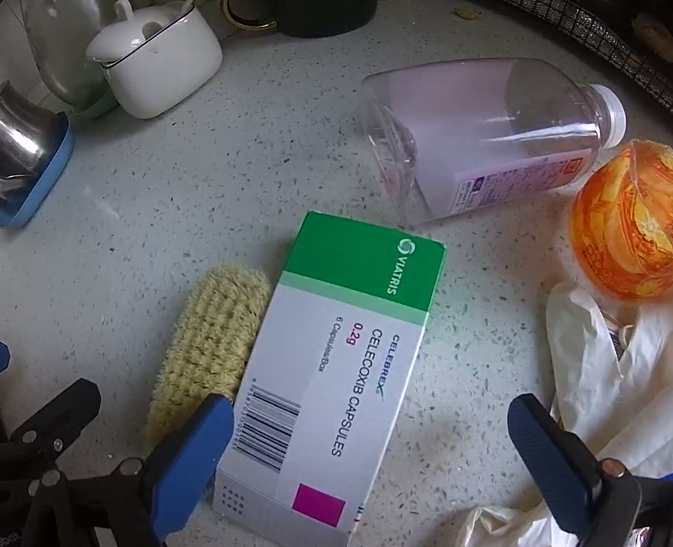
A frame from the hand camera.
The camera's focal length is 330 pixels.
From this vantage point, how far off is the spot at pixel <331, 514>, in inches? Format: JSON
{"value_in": 3.7}

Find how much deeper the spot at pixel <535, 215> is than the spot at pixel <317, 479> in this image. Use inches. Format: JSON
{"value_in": 1.5}

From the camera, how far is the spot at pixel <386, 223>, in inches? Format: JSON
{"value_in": 5.8}

